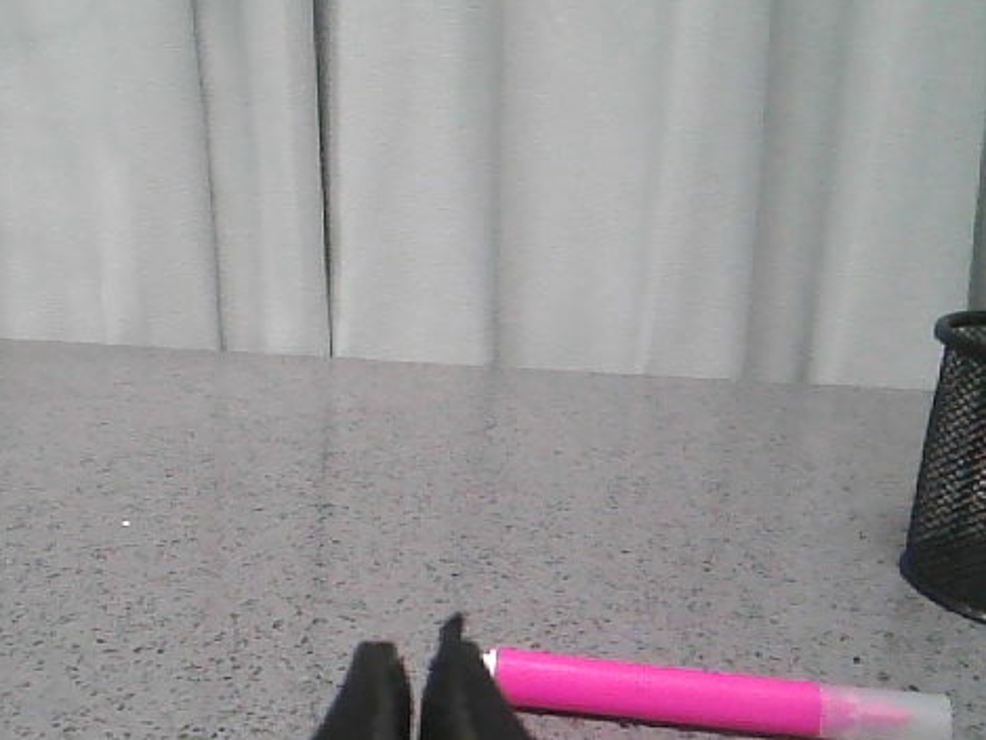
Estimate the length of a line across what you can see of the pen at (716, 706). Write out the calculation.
True span ≈ 1.5 cm
Opposite edges: (714, 728), (720, 674)
Span in pixels = √((720 - 714)² + (728 - 674)²) = 54 px
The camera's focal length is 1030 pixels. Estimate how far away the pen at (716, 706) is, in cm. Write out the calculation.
Distance from the camera = focal length × true span / span in pixels = 1030 × 1.5 / 54 = 28.6 cm
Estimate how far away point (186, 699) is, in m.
0.30
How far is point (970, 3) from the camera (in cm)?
59.6
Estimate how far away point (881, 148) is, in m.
0.61
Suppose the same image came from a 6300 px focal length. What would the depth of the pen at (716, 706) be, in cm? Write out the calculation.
Distance from the camera = focal length × true span / span in pixels = 6300 × 1.5 / 54 = 175.0 cm
